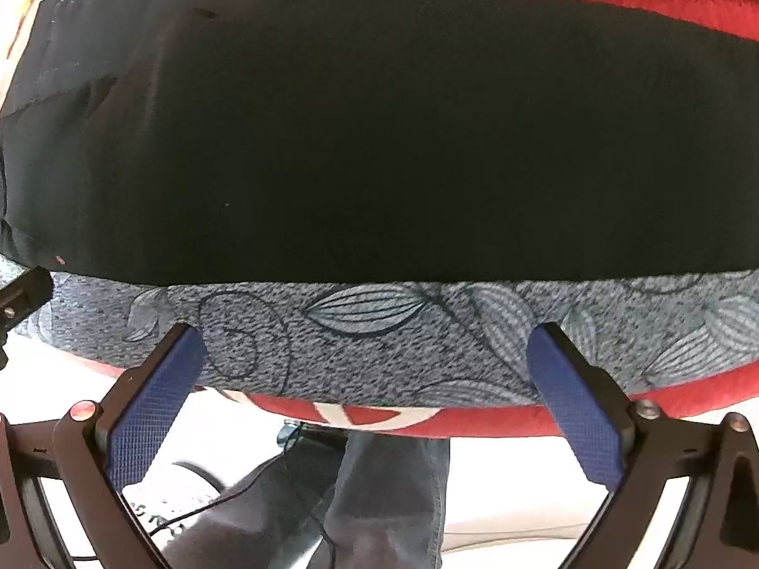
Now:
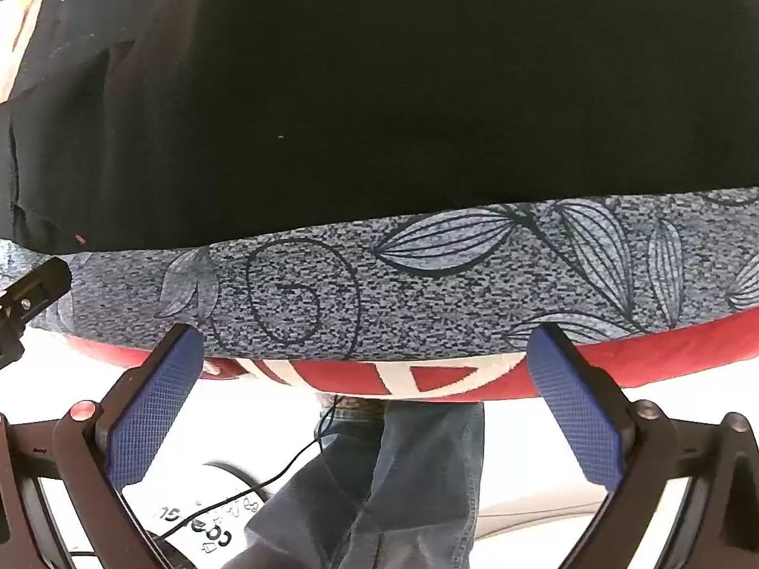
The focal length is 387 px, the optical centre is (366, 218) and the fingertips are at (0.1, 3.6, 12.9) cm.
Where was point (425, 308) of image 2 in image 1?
[345, 363]
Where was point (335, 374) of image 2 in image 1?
[279, 404]
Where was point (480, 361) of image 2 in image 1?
[398, 409]
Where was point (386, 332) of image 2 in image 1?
[312, 379]
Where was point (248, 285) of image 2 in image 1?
[199, 324]
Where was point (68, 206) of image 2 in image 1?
[50, 228]
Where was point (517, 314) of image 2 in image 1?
[426, 377]
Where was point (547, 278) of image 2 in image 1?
[455, 349]
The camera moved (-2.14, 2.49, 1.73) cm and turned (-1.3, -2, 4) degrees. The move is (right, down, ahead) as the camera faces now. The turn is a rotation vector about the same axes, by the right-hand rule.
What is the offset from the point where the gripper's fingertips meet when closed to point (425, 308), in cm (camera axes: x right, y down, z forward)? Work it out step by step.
Match in image 1: (345, 363)
Lens distortion: small
Corrected for the turn = (345, 363) rotated by (1.3, 2, -4) degrees = (368, 354)
Disparity in x = 368 - 425 = -57 px
Pixels from centre = 368 - 366 = 2 px
Depth = (focal length * move right - pixels from centre * move ahead) / disparity = (387 * (-2.14) - 2 * 1.73) / (-57) = (-828.18 - 3.46) / (-57) = -831.64 / (-57) = 14.6 cm
Right of the camera = (x - centre x) * depth / focal length = (425 - 366) * 14.6 / 387 = 2.2 cm
Down from the camera = (y - centre y) * depth / focal length = (308 - 218) * 14.6 / 387 = 3.4 cm
Offset = (right, down, depth) - fingertips = (2.2, 3.4, 14.6) - (0.1, 3.6, 12.9) = (2.1, -0.2, 1.7) cm
Between the fingers? no
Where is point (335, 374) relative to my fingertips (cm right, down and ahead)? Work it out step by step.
Match in image 1: (279, 404)
Lens distortion: too large to triangulate
Depth by eye: about 19.2 cm
Right of the camera: about -1.6 cm
Down from the camera: about 8.3 cm
Offset = (right, down, depth) - fingertips = (-1.6, 8.3, 19.2) - (0.1, 3.6, 12.9) = (-1.7, 4.7, 6.3) cm
Between the fingers? no
